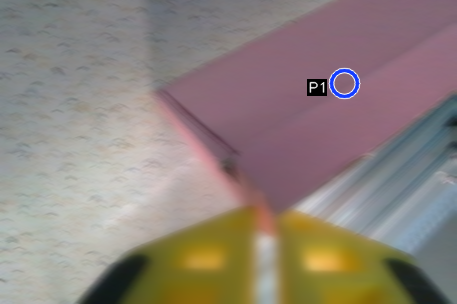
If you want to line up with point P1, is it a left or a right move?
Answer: Right.
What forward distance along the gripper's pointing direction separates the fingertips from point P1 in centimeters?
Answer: Roughly 3.8 cm.
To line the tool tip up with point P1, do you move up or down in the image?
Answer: Up.
